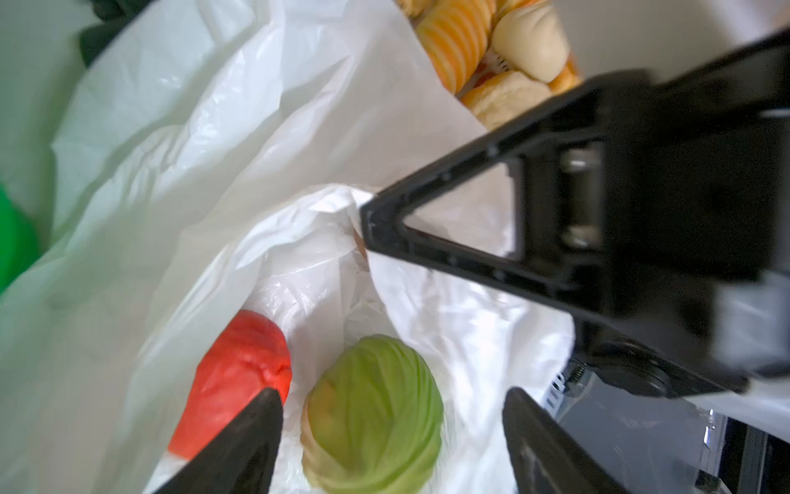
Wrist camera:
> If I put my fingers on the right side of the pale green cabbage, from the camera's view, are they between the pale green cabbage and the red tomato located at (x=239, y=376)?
no
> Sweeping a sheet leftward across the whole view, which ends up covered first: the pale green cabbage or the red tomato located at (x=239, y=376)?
the pale green cabbage
